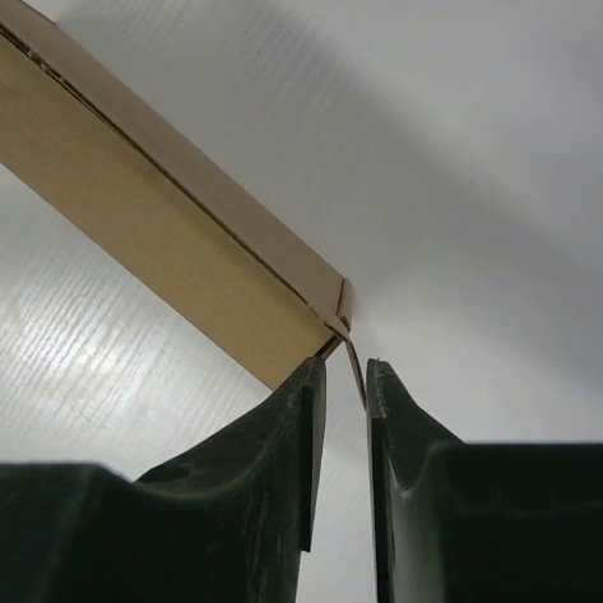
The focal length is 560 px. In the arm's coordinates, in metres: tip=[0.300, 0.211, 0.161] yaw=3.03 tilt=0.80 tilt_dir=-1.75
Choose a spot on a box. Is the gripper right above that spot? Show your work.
Box: pixel (124, 217)
Where the gripper would land: (340, 320)
Error right in the picture ≈ -0.064 m
Error up in the picture ≈ 0.043 m
Picture right, in the arm's axes = (cos(yaw), sin(yaw)) = (cos(3.03), sin(3.03)) = (-0.994, 0.111)
Picture up, in the arm's axes = (-sin(yaw), cos(yaw)) = (-0.111, -0.994)
Move = error right × picture right + error up × picture up = -0.064 × (-0.994, 0.111) + 0.043 × (-0.111, -0.994) = (0.059, -0.050) m
Target = tip + move = (0.300, 0.211) + (0.059, -0.050) = (0.359, 0.161) m
Distance to move = √(0.059² + (-0.050)²) = 0.077 m
Lined up (within 0.02 m)? 0.077 ≥ 0.02, so no
